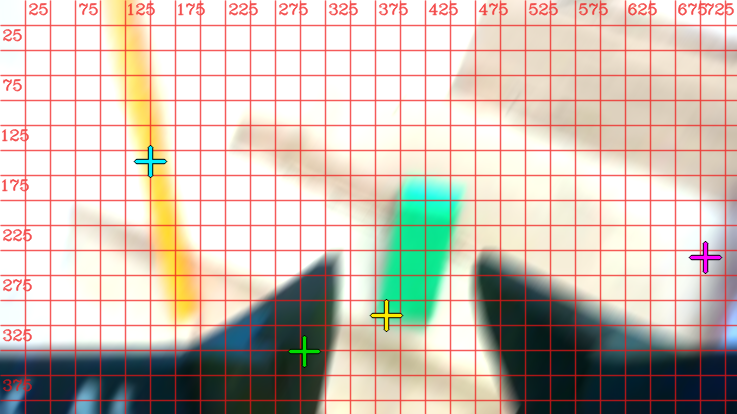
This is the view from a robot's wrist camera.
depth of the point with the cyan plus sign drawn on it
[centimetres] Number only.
13.4
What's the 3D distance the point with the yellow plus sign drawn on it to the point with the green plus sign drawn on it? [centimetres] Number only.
6.8
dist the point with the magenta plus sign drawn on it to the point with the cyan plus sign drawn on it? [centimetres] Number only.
19.1
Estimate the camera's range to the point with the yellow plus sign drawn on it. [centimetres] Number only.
13.6
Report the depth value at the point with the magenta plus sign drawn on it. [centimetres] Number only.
12.0
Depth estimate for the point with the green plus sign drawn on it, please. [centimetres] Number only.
7.1
